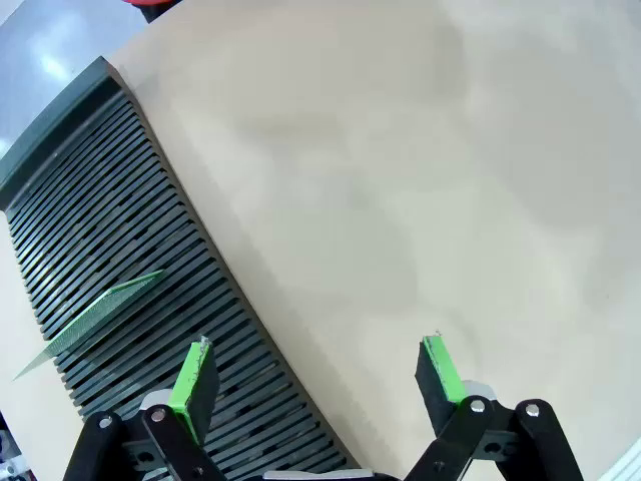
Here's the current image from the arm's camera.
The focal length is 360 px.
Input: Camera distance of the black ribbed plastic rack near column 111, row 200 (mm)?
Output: 246 millimeters
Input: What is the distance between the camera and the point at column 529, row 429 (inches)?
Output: 3.1 inches
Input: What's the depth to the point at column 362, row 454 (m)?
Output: 0.224 meters
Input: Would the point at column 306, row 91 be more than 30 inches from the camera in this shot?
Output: No
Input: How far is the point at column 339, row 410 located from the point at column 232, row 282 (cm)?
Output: 11.4 centimeters
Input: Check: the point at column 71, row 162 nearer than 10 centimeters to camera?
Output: No
